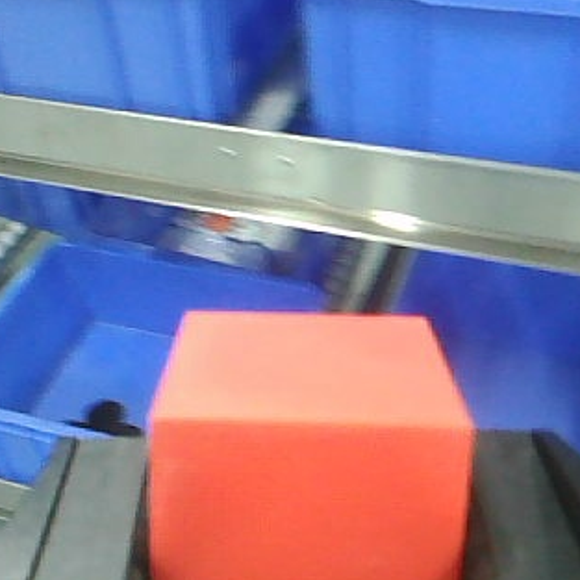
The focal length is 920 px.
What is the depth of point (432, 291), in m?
1.513
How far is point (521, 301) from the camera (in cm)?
149.4
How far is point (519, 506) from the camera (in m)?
0.098
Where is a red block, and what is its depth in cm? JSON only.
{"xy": [308, 501], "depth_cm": 9.9}
